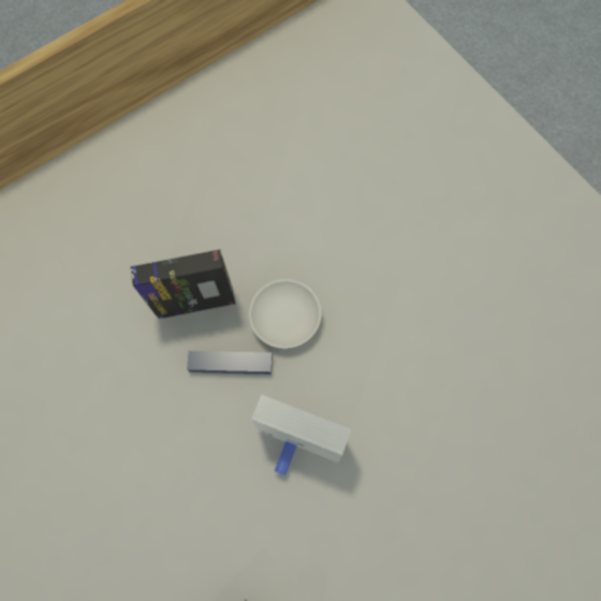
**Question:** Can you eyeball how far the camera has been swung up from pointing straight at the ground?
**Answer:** 19 deg

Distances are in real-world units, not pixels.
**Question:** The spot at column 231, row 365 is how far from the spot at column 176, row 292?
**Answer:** 0.123 metres

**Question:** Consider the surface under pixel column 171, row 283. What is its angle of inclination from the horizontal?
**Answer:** 89 deg

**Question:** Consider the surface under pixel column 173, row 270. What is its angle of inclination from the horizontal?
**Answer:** 1 deg

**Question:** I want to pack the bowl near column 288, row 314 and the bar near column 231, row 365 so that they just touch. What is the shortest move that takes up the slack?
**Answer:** 0.009 metres

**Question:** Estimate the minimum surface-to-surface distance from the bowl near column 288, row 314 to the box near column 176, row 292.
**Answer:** 0.024 metres

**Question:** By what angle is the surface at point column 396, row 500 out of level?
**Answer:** 0 deg

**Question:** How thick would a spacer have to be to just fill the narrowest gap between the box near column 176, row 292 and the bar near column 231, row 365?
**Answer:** 0.058 metres

